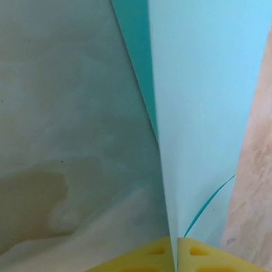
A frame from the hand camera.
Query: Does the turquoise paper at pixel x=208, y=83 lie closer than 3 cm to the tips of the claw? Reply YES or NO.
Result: NO
